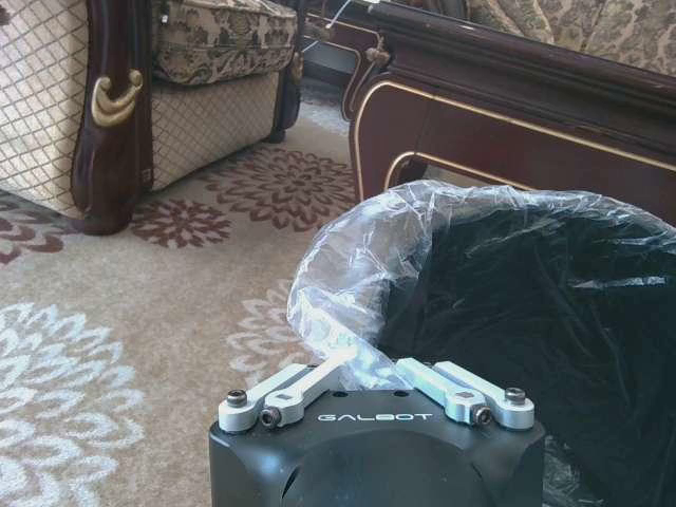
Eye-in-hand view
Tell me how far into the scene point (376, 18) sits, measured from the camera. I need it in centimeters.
Close to 58.6 centimeters.

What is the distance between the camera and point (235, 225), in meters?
Point (235, 225) sits about 0.974 meters away.

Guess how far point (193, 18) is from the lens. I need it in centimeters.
78.1 centimeters from the camera.

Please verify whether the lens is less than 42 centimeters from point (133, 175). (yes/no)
No.

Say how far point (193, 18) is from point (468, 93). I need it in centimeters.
~53.7 centimeters

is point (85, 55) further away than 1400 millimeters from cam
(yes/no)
No.

